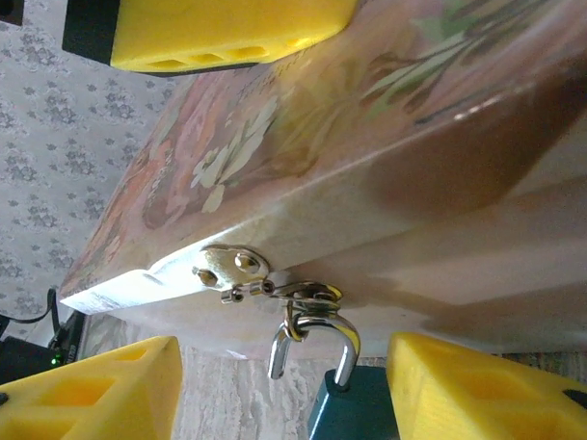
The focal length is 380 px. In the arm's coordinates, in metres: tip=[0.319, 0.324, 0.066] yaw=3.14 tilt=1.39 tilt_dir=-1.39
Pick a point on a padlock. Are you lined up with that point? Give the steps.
Padlock: pixel (348, 409)
Going straight down, the gripper lands at: (284, 351)
Offset right in the picture ≈ 0.001 m
Offset up in the picture ≈ -0.008 m
Picture right, in the arm's axes = (cos(yaw), sin(yaw)) = (cos(3.14), sin(3.14)) = (-1.000, 0.002)
Picture up, in the arm's axes = (-sin(yaw), cos(yaw)) = (-0.002, -1.000)
Move = offset right × picture right + offset up × picture up = 0.001 × (-1.000, 0.002) + (-0.008) × (-0.002, -1.000) = (-0.001, 0.008) m
Goal = tip + move = (0.319, 0.324) + (-0.001, 0.008) = (0.318, 0.332) m
Length of the move = √((-0.001)² + 0.008²) = 0.008 m
Lined up (within 0.02 m)? 0.008 < 0.02, so yes
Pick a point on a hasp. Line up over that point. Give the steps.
Hasp: pixel (227, 267)
Going straight down, the gripper lands at: (284, 351)
Offset right in the picture ≈ 0.013 m (measured parallel to the ground, though from here the point appears left of the landing spot)
Offset up in the picture ≈ 0.002 m
Picture right, in the arm's axes = (cos(yaw), sin(yaw)) = (cos(3.14), sin(3.14)) = (-1.000, 0.002)
Picture up, in the arm's axes = (-sin(yaw), cos(yaw)) = (-0.002, -1.000)
Move = offset right × picture right + offset up × picture up = 0.013 × (-1.000, 0.002) + 0.002 × (-0.002, -1.000) = (-0.013, -0.002) m
Goal = tip + move = (0.319, 0.324) + (-0.013, -0.002) = (0.306, 0.322) m
Length of the move = √((-0.013)² + (-0.002)²) = 0.013 m
Lined up already (within 0.02 m)? 0.013 < 0.02, so yes
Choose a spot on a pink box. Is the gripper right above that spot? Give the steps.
Pink box: pixel (288, 151)
Going straight down, the gripper lands at: (284, 351)
Offset right in the picture ≈ 0.038 m
Offset up in the picture ≈ 0.008 m
Picture right, in the arm's axes = (cos(yaw), sin(yaw)) = (cos(3.14), sin(3.14)) = (-1.000, 0.002)
Picture up, in the arm's axes = (-sin(yaw), cos(yaw)) = (-0.002, -1.000)
Move = offset right × picture right + offset up × picture up = 0.038 × (-1.000, 0.002) + 0.008 × (-0.002, -1.000) = (-0.038, -0.008) m
Goal = tip + move = (0.319, 0.324) + (-0.038, -0.008) = (0.281, 0.316) m
Length of the move = √((-0.038)² + (-0.008)²) = 0.039 m
Lined up (within 0.02 m)? 0.039 ≥ 0.02, so no
